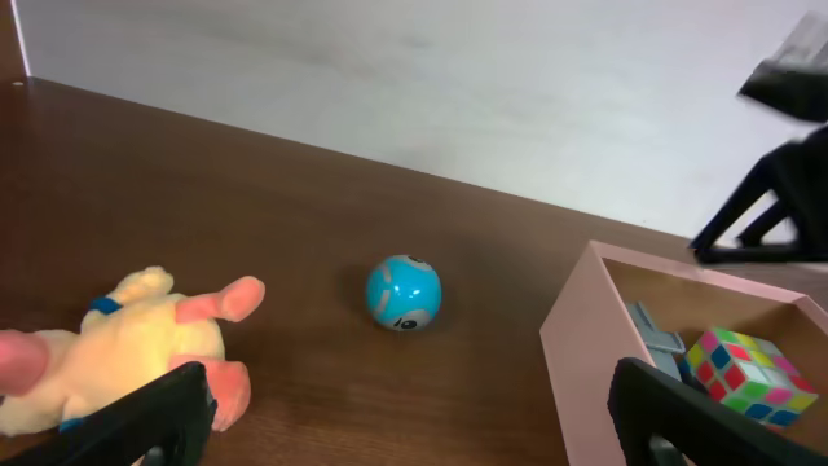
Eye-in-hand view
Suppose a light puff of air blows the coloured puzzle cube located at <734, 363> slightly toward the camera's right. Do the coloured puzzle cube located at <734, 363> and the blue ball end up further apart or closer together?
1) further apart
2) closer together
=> 1) further apart
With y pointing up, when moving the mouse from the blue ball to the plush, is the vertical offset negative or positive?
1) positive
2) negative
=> 2) negative
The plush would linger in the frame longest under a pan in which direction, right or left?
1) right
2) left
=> 2) left
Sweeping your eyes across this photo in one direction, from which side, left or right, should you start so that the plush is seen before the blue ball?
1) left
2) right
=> 1) left
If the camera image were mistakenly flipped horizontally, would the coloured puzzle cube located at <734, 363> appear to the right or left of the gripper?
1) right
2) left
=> 2) left
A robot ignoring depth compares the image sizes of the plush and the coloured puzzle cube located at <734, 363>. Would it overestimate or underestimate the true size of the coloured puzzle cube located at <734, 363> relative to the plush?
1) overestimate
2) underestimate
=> 2) underestimate
